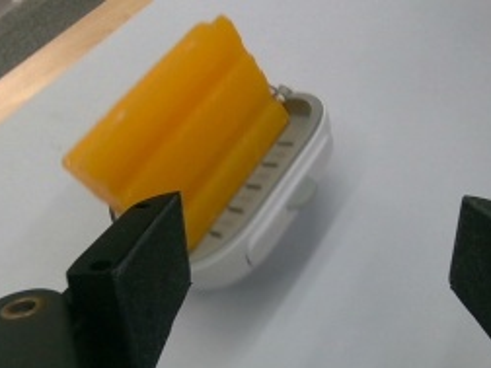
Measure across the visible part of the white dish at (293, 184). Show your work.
True size ≈ 11.4 cm
Edges: (221, 285), (315, 97)
Apparent size = √((315 - 221)² + (285 - 97)²) = 210 px
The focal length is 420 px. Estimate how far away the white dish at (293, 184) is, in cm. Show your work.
Distance = focal length · true size / apparent size = 420 · 11.4 / 210 = 22.8 cm
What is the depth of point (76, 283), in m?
0.073
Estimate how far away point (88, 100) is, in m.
0.312
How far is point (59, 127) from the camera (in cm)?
30.1
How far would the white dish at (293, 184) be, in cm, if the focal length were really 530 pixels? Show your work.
Distance = focal length · true size / apparent size = 530 · 11.4 / 210 = 28.8 cm
